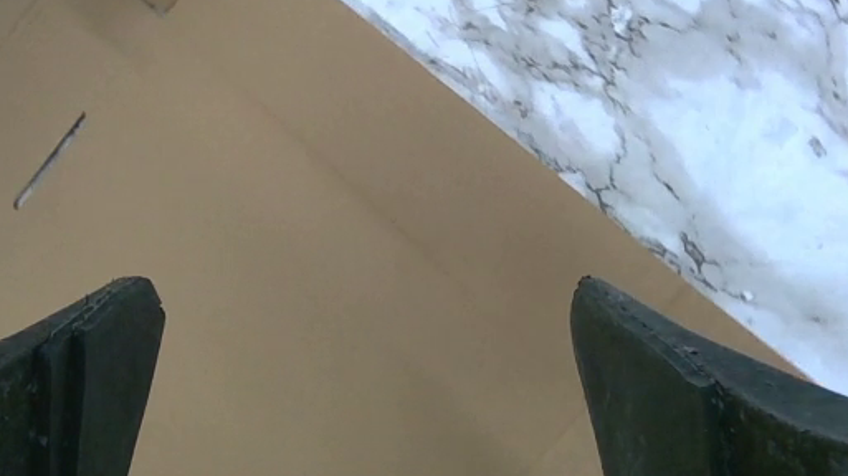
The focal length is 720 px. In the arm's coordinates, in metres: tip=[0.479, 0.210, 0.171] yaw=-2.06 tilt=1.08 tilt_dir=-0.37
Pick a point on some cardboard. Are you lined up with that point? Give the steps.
Cardboard: at (366, 247)
Where the gripper would land if lowered vertically: (460, 317)
Offset right in the picture ~ -0.040 m
Offset up in the picture ~ 0.030 m
Picture right, in the arm's axes = (cos(yaw), sin(yaw)) = (cos(-2.06), sin(-2.06)) = (-0.470, -0.883)
Picture up, in the arm's axes = (-sin(yaw), cos(yaw)) = (0.883, -0.470)
Move = offset right * picture right + offset up * picture up = -0.040 * (-0.470, -0.883) + 0.030 * (0.883, -0.470) = (0.045, 0.021) m
New position = tip + move = (0.479, 0.210) + (0.045, 0.021) = (0.524, 0.231) m
Length of the move = sqrt(0.045**2 + 0.021**2) = 0.050 m
Lined up (within 0.02 m)? 0.050 >= 0.02, so no
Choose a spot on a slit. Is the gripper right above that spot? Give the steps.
Slit: at (20, 200)
Where the gripper would land if lowered vertically: (460, 317)
Offset right in the picture ~ -0.216 m
Offset up in the picture ~ 0.059 m
Picture right, in the arm's axes = (cos(yaw), sin(yaw)) = (cos(-2.06), sin(-2.06)) = (-0.470, -0.883)
Picture up, in the arm's axes = (-sin(yaw), cos(yaw)) = (0.883, -0.470)
Move = offset right * picture right + offset up * picture up = -0.216 * (-0.470, -0.883) + 0.059 * (0.883, -0.470) = (0.154, 0.163) m
New position = tip + move = (0.479, 0.210) + (0.154, 0.163) = (0.633, 0.373) m
Length of the move = sqrt(0.154**2 + 0.163**2) = 0.224 m
Lined up (within 0.02 m)? 0.224 >= 0.02, so no
